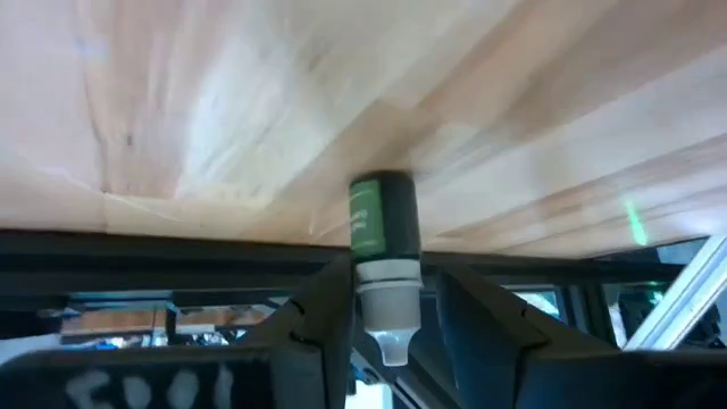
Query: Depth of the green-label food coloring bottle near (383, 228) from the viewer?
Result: 97 millimetres
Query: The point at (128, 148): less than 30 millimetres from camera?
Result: Nope
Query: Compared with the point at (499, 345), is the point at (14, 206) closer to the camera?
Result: Nope
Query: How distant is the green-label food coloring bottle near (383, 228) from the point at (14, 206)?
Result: 107 millimetres
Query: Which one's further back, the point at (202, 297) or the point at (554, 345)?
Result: The point at (202, 297)
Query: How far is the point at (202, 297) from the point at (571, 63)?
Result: 153 millimetres
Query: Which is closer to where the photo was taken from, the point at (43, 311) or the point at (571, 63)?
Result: The point at (571, 63)
